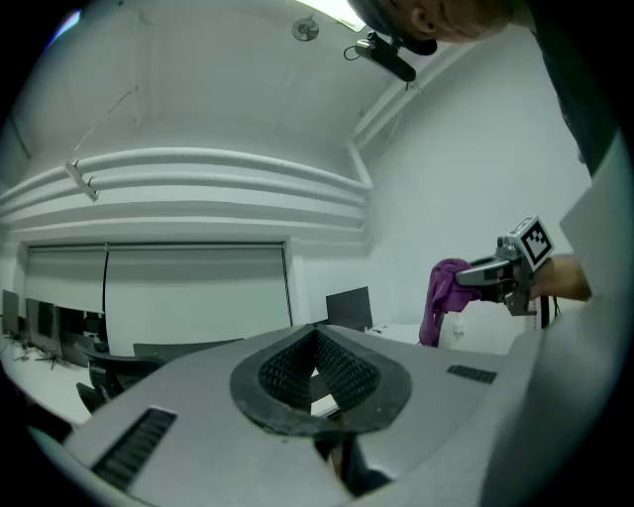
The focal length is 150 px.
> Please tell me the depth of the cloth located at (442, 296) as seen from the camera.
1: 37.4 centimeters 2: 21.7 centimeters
2
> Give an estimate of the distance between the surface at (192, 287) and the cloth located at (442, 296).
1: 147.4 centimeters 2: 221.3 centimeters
1
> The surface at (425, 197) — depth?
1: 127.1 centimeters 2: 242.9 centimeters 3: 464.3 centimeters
1
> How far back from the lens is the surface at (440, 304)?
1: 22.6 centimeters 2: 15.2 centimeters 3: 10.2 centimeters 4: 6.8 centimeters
1
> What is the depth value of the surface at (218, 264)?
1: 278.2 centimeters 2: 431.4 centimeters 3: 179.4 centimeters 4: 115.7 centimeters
4
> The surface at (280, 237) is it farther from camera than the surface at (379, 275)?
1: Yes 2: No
2
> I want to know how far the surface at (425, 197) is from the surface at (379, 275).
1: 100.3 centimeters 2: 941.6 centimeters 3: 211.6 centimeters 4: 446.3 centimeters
1
